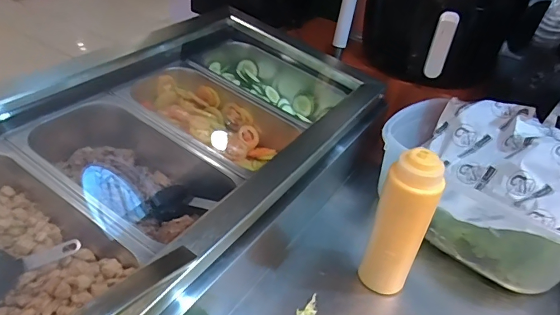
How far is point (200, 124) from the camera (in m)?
0.700
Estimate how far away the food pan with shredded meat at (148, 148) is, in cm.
61.7
